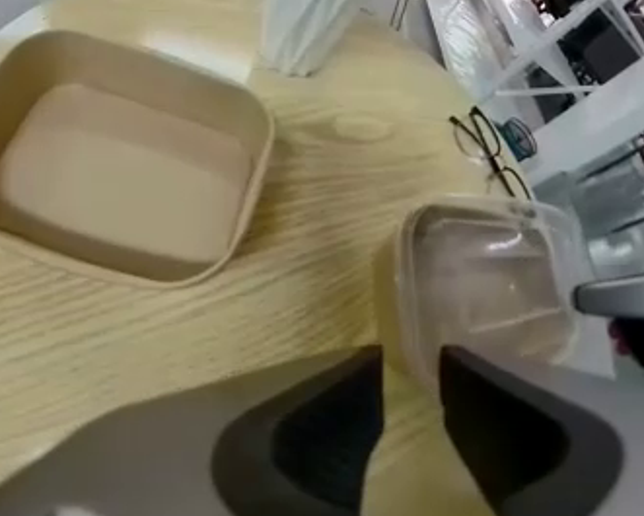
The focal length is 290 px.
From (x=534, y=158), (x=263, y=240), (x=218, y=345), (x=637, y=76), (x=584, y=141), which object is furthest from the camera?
(x=534, y=158)

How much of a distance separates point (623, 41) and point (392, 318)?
81.93 inches

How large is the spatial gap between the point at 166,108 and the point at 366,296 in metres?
0.18

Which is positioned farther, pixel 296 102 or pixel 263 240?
pixel 296 102

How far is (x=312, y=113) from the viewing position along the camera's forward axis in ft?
0.71

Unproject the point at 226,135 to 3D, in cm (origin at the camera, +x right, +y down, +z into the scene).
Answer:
(-6.5, -7.6, 18.2)

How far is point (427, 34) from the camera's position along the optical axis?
1.55 m

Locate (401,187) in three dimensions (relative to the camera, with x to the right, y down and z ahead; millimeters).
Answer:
(64, -57, 227)

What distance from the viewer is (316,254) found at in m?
0.19

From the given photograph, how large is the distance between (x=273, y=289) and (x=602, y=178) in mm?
2494

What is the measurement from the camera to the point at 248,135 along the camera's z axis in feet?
0.57

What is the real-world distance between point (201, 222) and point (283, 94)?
0.400ft

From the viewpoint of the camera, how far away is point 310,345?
175 millimetres

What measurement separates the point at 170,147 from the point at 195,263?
2.89 inches

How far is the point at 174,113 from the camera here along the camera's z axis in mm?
173

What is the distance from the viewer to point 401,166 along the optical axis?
234 millimetres

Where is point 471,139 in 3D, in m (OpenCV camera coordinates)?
(0.163, -0.131, 0.276)

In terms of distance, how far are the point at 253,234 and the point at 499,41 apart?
267.0 cm

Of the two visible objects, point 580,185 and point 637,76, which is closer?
point 637,76

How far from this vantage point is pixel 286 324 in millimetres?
174

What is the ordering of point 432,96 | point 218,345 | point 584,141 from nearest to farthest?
point 218,345, point 432,96, point 584,141

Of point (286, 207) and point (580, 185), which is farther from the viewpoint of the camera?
point (580, 185)

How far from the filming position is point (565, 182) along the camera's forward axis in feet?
3.95
